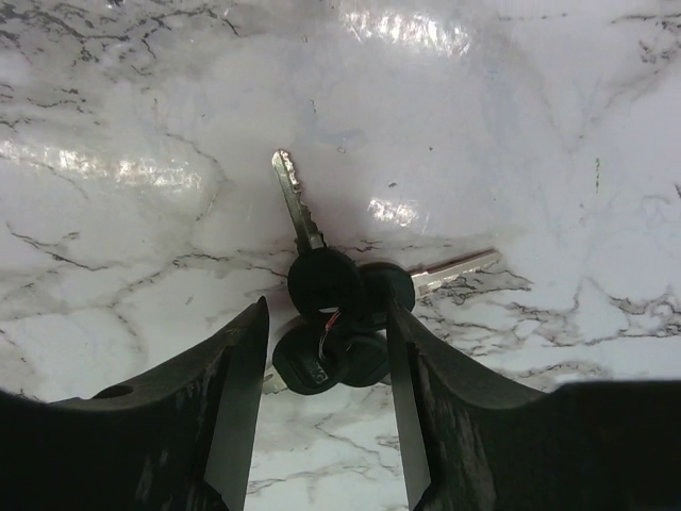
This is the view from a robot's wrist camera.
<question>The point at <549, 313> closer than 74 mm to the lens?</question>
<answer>No.</answer>
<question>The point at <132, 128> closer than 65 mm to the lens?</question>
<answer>No.</answer>
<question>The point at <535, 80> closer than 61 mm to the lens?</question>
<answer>No.</answer>
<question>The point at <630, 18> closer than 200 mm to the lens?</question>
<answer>Yes.</answer>
